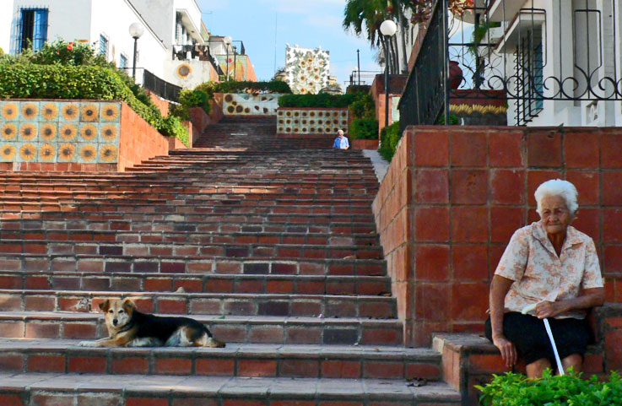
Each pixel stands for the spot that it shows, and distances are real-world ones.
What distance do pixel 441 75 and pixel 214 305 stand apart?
258cm

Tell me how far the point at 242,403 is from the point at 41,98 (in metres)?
10.7

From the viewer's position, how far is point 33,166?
1290 cm

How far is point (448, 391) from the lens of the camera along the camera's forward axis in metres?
4.17

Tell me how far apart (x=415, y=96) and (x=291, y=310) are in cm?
242

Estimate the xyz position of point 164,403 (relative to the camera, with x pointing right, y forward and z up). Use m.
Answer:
(-0.86, 4.20, -1.17)

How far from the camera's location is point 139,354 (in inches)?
189

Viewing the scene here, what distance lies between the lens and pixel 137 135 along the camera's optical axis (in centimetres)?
1375

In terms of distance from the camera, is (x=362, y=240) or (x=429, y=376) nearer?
(x=429, y=376)

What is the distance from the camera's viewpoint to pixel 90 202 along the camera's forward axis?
33.0 ft

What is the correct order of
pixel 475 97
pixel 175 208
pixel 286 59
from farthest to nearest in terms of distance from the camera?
pixel 286 59, pixel 175 208, pixel 475 97

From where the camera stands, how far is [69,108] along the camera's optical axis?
42.4 ft

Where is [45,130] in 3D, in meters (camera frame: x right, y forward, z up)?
(-4.79, 12.95, 1.31)

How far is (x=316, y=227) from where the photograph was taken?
27.6 ft

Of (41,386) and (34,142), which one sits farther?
(34,142)

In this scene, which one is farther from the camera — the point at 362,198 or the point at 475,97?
the point at 362,198

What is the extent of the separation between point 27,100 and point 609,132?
10.9 m

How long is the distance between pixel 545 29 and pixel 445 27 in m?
7.39

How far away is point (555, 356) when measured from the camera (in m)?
3.59

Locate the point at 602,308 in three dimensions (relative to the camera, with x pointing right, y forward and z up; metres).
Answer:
(1.58, 3.90, -0.57)

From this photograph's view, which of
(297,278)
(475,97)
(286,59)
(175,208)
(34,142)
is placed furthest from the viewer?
(286,59)

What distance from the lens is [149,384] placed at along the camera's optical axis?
4371mm

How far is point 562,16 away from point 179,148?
9.62 metres
